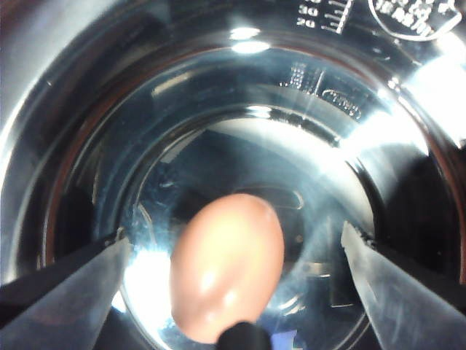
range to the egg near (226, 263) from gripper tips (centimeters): 2.4
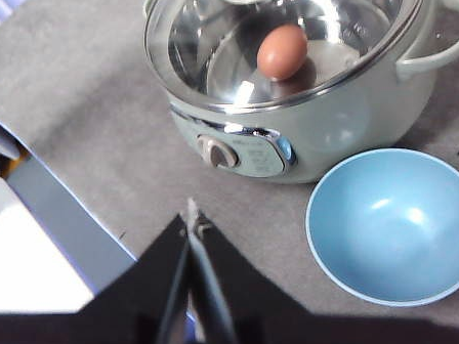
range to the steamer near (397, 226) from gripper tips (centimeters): 29.5
